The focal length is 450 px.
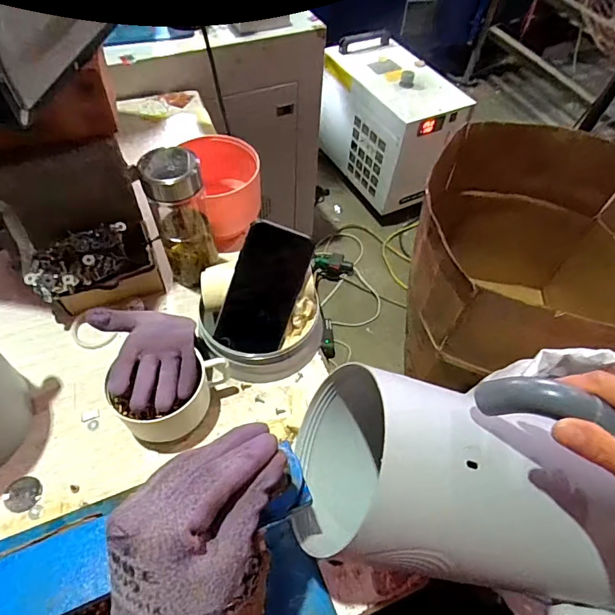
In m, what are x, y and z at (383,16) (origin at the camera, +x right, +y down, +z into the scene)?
(0.367, -1.399, 2.167)

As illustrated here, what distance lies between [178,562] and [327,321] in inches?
48.40

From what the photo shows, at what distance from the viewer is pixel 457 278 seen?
0.868m

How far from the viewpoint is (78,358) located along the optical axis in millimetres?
596

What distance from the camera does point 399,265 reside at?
161.6 cm

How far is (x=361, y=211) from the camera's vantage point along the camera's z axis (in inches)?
70.79

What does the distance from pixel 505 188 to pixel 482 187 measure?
0.066 m

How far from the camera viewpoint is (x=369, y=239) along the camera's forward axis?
171.1 cm

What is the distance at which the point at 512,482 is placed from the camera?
13.00 inches

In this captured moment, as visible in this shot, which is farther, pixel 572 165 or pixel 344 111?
pixel 344 111

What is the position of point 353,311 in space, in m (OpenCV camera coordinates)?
(0.152, 0.014, 1.478)

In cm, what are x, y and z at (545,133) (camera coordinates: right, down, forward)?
(63.1, -46.0, 119.5)

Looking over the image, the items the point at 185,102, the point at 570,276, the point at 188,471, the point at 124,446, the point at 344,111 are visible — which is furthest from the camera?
the point at 344,111

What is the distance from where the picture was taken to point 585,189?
1.248 m

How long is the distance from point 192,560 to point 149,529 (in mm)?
29

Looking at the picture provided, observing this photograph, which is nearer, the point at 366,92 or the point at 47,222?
the point at 47,222

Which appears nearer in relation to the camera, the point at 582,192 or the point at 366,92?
the point at 582,192

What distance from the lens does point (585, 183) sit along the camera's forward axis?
4.029ft

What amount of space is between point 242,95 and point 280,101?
0.108 meters

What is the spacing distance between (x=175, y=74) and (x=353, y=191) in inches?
39.55

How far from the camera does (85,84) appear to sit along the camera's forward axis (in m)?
0.512

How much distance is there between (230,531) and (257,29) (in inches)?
41.84

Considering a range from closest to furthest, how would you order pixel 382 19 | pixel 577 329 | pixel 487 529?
1. pixel 487 529
2. pixel 577 329
3. pixel 382 19
